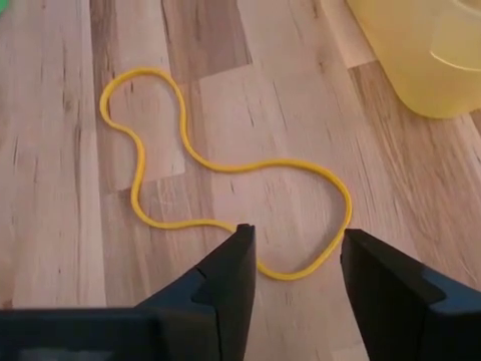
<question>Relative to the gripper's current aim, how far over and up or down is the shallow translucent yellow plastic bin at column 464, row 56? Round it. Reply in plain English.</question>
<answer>Lining the jaws up with the shallow translucent yellow plastic bin at column 464, row 56 requires a translation of 5 cm right and 6 cm up.</answer>
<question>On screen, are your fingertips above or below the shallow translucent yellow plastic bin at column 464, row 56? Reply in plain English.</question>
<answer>In the image, the fingertips are below the shallow translucent yellow plastic bin at column 464, row 56.</answer>
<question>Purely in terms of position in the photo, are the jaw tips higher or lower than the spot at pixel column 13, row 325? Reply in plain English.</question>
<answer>The jaw tips are higher in the photo.</answer>
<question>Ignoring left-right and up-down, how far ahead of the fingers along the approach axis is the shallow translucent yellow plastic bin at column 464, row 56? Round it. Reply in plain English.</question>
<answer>The approach-axis offset between the TCP and the shallow translucent yellow plastic bin at column 464, row 56 is 1 cm.</answer>
